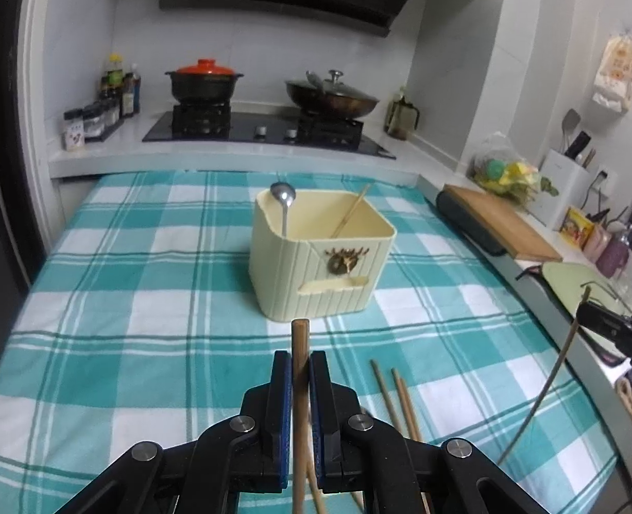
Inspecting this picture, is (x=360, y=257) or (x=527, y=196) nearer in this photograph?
(x=360, y=257)

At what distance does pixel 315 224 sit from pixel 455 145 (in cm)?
81.7

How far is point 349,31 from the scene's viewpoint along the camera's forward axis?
106.0 centimetres

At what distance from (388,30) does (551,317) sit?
115.1 centimetres

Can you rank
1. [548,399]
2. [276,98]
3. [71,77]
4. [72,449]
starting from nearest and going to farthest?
[72,449]
[548,399]
[71,77]
[276,98]

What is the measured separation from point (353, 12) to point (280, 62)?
0.353 metres

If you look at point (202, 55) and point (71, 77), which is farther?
point (202, 55)

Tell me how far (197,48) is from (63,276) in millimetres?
1018

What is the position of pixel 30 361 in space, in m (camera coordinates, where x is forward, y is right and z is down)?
(0.241, -0.328, 0.115)

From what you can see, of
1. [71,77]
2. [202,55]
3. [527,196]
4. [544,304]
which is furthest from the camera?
[202,55]

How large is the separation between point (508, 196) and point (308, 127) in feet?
2.297

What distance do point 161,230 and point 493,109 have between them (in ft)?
3.500

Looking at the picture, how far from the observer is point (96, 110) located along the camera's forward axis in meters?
0.646

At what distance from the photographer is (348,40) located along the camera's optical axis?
1086 millimetres

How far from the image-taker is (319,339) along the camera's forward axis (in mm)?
381

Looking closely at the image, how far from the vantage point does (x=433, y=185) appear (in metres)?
0.819

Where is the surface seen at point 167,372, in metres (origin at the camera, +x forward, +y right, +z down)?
(0.294, -0.157, 0.121)

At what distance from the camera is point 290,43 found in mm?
1043

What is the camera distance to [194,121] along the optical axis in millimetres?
835

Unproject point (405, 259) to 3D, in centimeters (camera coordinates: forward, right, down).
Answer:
(57.6, 16.7, 0.2)

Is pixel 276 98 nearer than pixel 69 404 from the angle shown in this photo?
No

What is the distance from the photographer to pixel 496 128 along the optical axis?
3.059 feet

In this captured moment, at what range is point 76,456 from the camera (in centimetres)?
18.6
